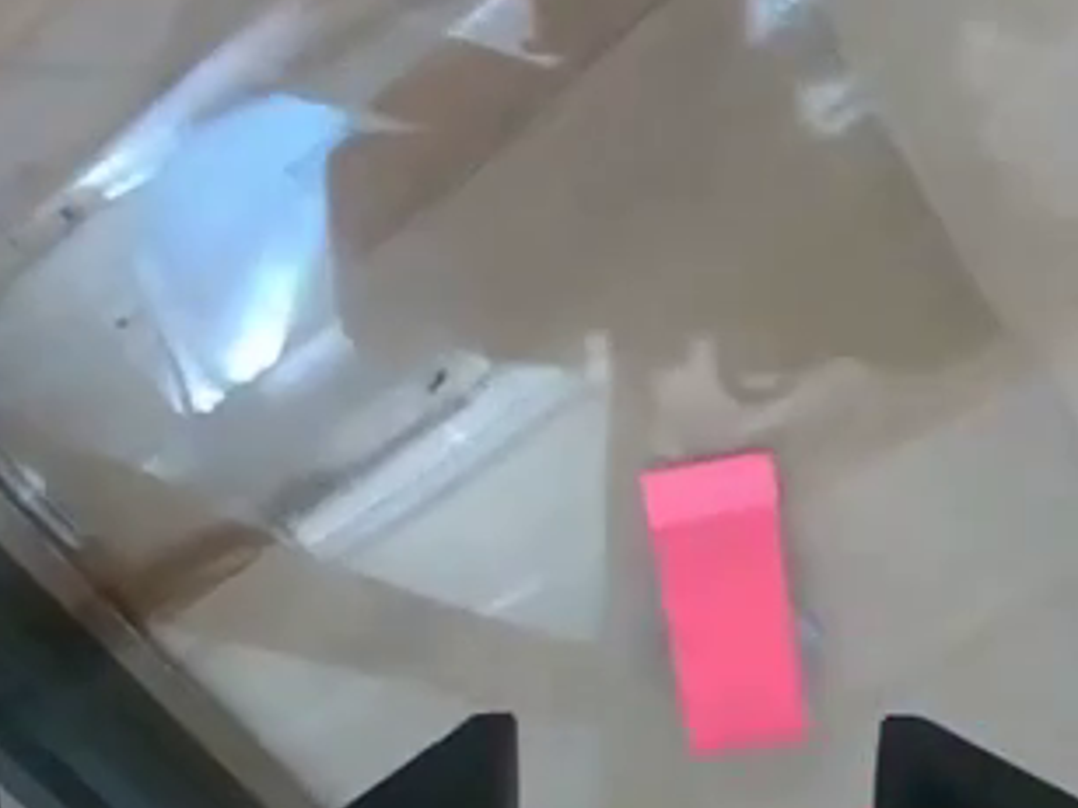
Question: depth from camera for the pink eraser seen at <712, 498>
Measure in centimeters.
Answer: 19.2 cm

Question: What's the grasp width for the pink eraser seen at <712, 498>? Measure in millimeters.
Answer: 22 mm

